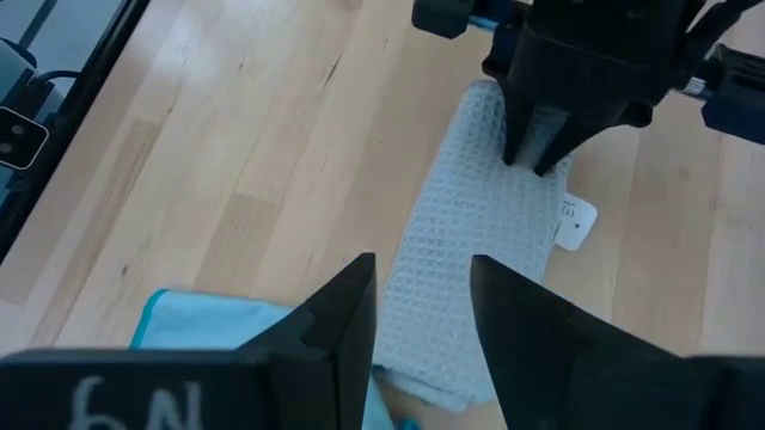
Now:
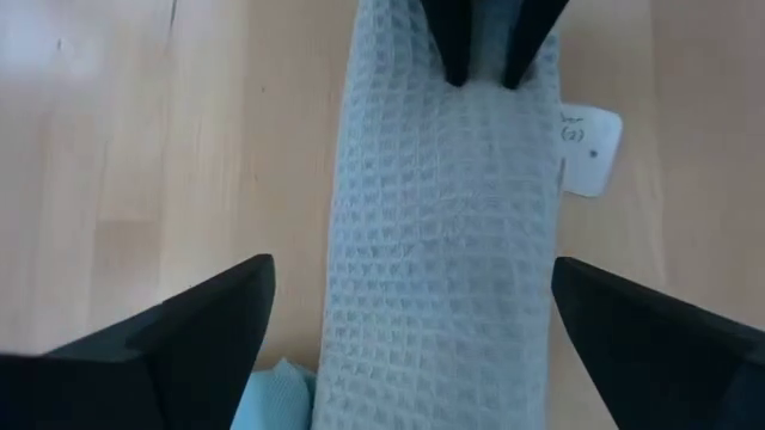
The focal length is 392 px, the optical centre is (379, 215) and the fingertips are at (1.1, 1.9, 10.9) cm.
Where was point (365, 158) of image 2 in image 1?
[447, 187]
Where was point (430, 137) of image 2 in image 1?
[488, 188]
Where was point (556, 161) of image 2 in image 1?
[555, 222]
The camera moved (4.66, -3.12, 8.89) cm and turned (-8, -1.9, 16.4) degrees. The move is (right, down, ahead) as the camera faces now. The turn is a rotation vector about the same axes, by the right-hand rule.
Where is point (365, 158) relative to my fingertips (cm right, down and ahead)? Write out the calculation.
Same point in image 1: (447, 187)
Lens distortion: small
With the camera's turn undone = (447, 187) rotated by (8, 1.9, -16.4) degrees = (443, 111)
Parallax in x = 443 - 365 = 78 px
Pixels from centre = 443 - 379 = 64 px
Depth = (focal length * move right - pixels from centre * move ahead) / parallax = (392 * 4.66 - 64 * 8.89) / 78 = (1826.72 - 568.96) / 78 = 1257.76 / 78 = 16.1 cm
Right of the camera = (x - centre x) * depth / focal length = (365 - 379) * 16.1 / 392 = -0.6 cm
Down from the camera = (y - centre y) * depth / focal length = (158 - 215) * 16.1 / 392 = -2.3 cm
Offset = (right, down, depth) - fingertips = (-0.6, -2.3, 16.1) - (1.1, 1.9, 10.9) = (-1.7, -4.2, 5.2) cm
Between the fingers? no
